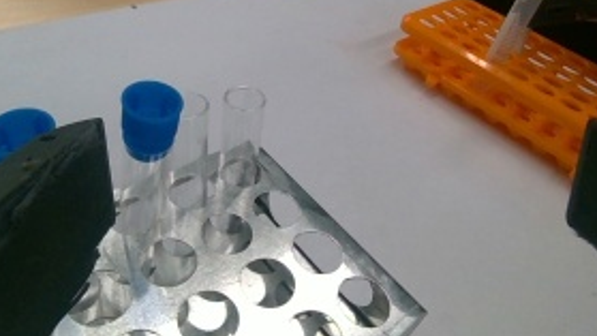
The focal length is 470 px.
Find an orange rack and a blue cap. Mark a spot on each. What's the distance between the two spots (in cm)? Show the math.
Orange rack: pixel (538, 93), depth ≈ 35.7 cm
Blue cap: pixel (150, 99), depth ≈ 12.8 cm
Offset across the image ≈ 23.0 cm
Depth offset = 35.7 − 12.8 = 22.9 cm
Distance = √(offset across the image² + depth offset²) = √(23.0² + 22.9²) = 32.5 cm
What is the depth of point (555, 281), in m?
0.282
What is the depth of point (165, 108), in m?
0.128
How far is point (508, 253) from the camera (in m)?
0.291
